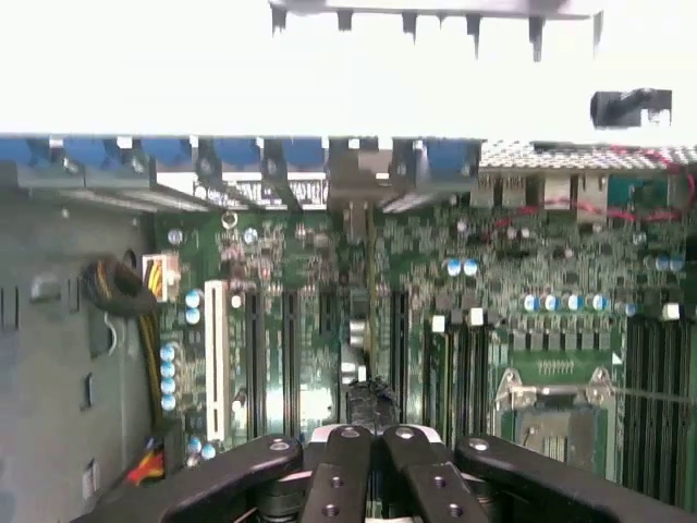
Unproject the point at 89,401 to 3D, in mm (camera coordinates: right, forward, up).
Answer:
(-112, 185, -59)

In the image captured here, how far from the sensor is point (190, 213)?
0.237 m

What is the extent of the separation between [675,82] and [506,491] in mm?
101

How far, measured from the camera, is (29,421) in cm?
14.8

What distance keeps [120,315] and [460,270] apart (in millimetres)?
176

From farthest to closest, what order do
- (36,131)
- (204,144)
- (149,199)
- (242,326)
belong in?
(242,326) → (149,199) → (204,144) → (36,131)

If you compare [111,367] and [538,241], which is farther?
[538,241]

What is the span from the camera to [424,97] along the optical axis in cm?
9.3

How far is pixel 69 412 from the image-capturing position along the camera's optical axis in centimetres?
17.0

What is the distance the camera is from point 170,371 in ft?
0.767

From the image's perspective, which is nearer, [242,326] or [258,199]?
[258,199]

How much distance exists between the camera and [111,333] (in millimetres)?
195

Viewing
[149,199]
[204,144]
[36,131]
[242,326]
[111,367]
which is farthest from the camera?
[242,326]

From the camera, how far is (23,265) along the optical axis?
14.4cm

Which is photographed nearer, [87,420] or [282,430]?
[87,420]

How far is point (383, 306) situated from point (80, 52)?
18.8 centimetres

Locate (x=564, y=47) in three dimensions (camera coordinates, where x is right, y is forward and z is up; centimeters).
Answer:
(13.7, 26.7, 13.8)

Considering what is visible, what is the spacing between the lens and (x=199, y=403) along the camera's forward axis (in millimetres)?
243

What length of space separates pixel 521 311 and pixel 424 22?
0.185 meters

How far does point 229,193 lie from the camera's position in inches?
6.35

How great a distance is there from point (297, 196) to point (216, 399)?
0.126 metres

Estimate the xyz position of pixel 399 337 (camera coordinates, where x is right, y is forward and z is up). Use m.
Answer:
(0.029, 0.245, -0.040)

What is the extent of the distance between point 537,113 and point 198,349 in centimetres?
20.8
